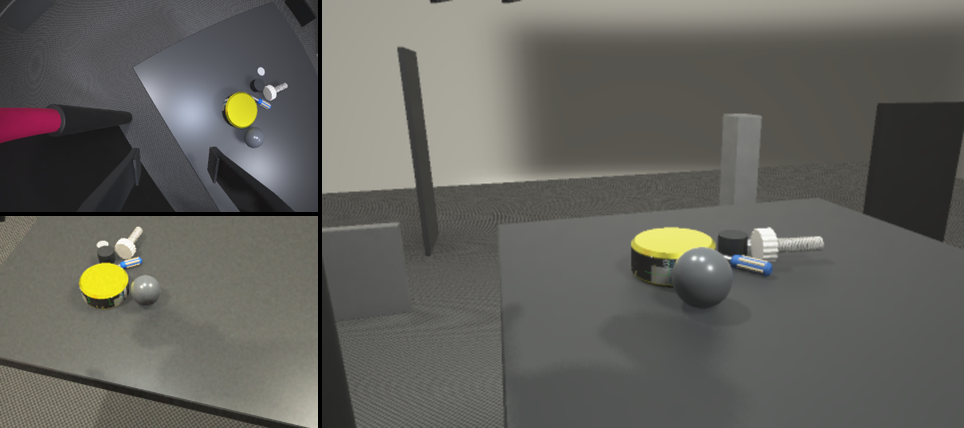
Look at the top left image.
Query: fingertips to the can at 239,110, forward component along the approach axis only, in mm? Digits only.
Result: 218
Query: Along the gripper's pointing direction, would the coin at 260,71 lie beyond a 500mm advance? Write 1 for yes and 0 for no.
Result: 0
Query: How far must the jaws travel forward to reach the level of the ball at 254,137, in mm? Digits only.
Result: 189
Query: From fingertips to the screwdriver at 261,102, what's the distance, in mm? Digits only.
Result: 339
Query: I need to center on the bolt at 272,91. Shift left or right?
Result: right
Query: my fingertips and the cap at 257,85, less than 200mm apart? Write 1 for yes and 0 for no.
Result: 0
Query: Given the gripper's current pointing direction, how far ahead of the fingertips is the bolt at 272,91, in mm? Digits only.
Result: 223
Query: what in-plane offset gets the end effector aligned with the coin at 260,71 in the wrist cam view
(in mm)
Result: 252 to the right; 95 up
